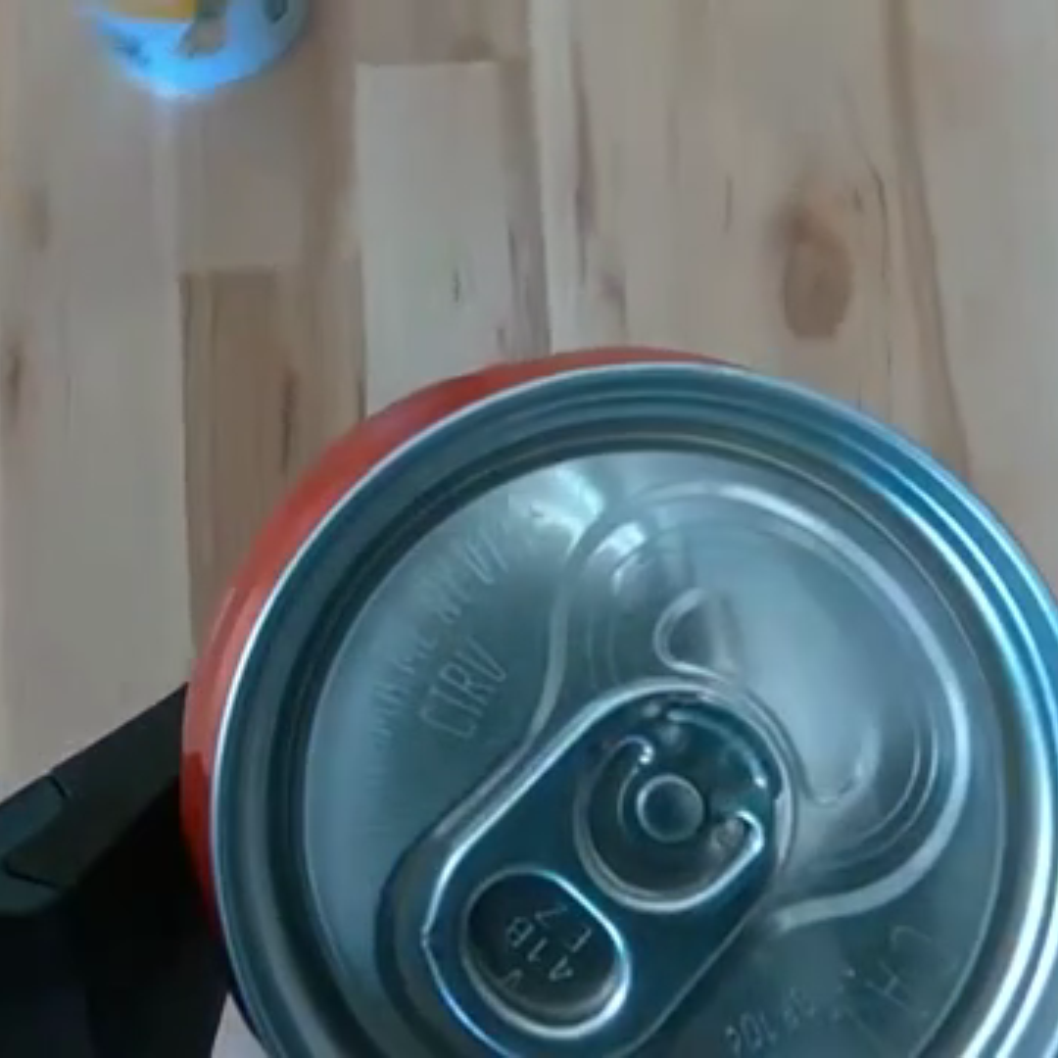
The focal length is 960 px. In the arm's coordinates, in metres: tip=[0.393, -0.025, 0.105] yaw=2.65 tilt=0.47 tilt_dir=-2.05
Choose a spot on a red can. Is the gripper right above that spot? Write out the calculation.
Red can: pixel (653, 739)
Spot straight below the gripper: (556, 702)
Error right in the picture ≈ 0.005 m
Error up in the picture ≈ -0.002 m
Picture right, in the arm's axes = (cos(yaw), sin(yaw)) = (cos(2.65), sin(2.65)) = (-0.882, 0.472)
Picture up, in the arm's axes = (-sin(yaw), cos(yaw)) = (-0.472, -0.882)
Move = error right * picture right + error up * picture up = 0.005 * (-0.882, 0.472) + (-0.002) * (-0.472, -0.882) = (-0.003, 0.004) m
New position = tip + move = (0.393, -0.025) + (-0.003, 0.004) = (0.390, -0.021) m
Length of the move = sqrt((-0.003)^2 + 0.004^2) = 0.005 m
Lined up (within 0.02 m)? 0.005 < 0.02, so yes
